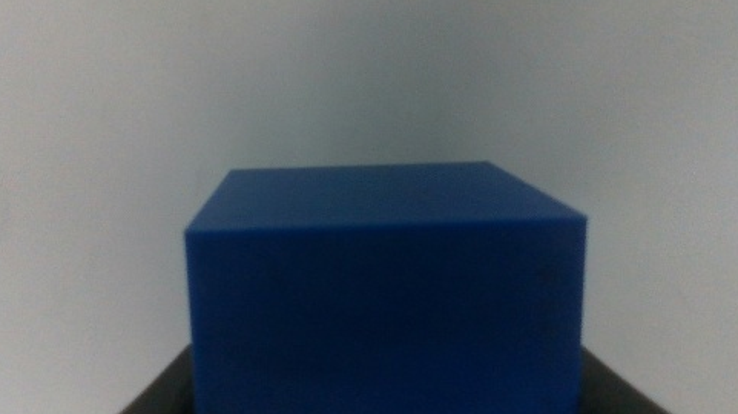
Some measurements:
[request] Say which is nearer to the lens: the spot at [95, 405] or the spot at [517, 316].
[reply] spot at [517, 316]
[request] Calculate the distance from the spot at [349, 137] to the spot at [487, 236]. (Unit: inches) No need to be exact. Just the number.
[reply] 3
[request] Determine whether the spot at [482, 250] is located at a distance greater than 9 in from the camera.
[reply] no
[request] Can you tell if the spot at [349, 137] is more than 20 in away from the camera?
[reply] no
[request] What's the range from the camera to the spot at [487, 236], in inches? No need to be exact. Just the number.
[reply] 4
